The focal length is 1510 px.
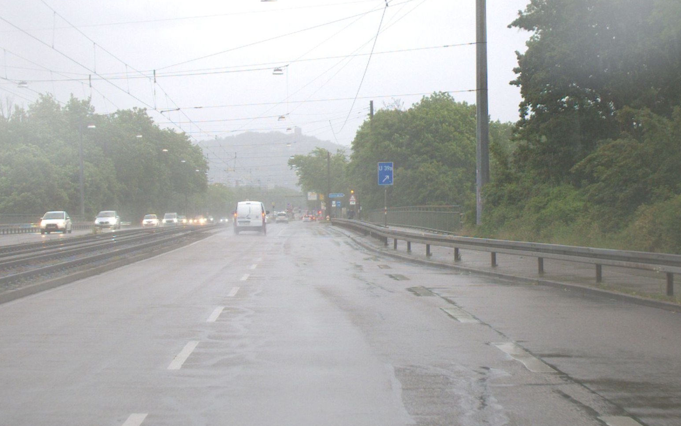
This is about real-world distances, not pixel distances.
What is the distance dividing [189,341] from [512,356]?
389cm

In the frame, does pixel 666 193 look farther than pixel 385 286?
No

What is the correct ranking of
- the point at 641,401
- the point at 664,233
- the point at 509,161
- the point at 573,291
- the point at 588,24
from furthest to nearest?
the point at 509,161
the point at 588,24
the point at 664,233
the point at 573,291
the point at 641,401

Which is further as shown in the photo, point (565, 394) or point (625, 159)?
point (625, 159)

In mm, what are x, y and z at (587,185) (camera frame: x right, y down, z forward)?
(7809, -863, 47728)

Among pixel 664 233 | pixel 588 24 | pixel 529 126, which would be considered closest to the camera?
pixel 664 233

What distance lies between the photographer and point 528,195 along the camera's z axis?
2166 inches

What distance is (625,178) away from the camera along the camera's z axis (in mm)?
39388

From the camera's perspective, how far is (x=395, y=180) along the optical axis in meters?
60.5

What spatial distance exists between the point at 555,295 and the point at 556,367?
40.0ft

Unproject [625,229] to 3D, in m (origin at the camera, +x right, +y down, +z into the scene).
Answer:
(7.43, 0.41, 39.45)

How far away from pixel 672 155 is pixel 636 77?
2713mm

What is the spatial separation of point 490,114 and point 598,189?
591 inches

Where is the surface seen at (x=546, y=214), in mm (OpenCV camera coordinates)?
(6669, 45, 48842)

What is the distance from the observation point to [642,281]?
29297 mm

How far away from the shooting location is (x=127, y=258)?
130 ft

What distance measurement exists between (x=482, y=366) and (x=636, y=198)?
24458 millimetres

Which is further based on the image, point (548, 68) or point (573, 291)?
point (548, 68)

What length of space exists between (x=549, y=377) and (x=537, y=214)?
38.5 m

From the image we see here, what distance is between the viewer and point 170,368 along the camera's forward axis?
558 inches

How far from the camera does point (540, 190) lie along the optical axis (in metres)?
55.0

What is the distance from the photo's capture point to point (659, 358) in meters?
15.9

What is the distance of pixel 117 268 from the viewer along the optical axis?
116 feet
